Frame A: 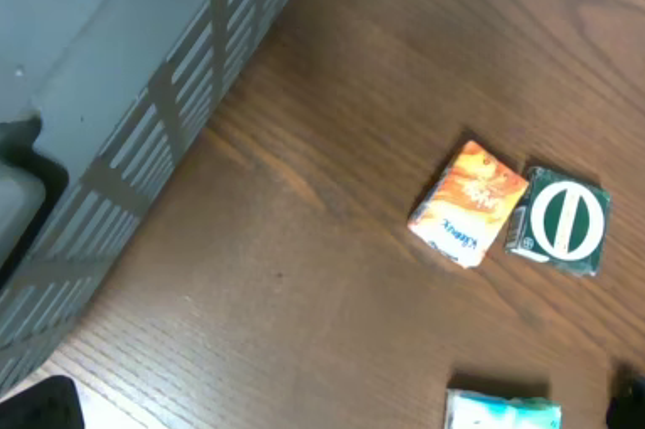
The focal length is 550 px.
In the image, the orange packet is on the right.
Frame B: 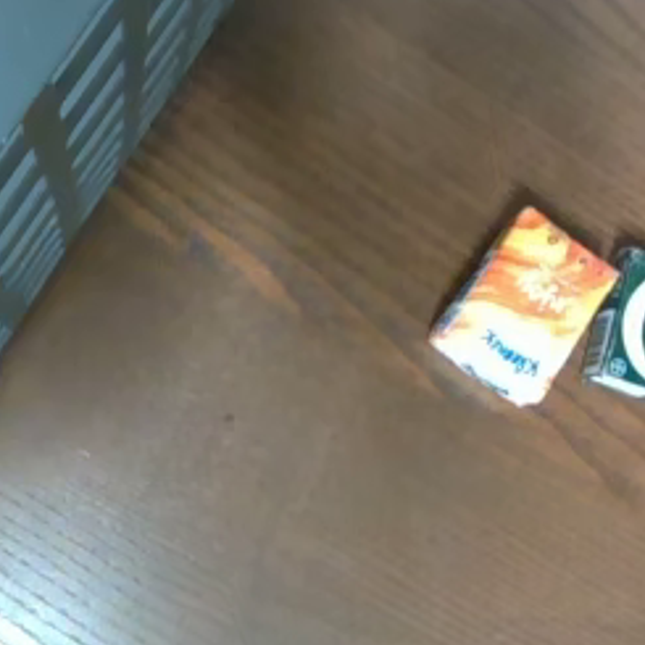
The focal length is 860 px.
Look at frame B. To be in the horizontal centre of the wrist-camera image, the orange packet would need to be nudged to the left.
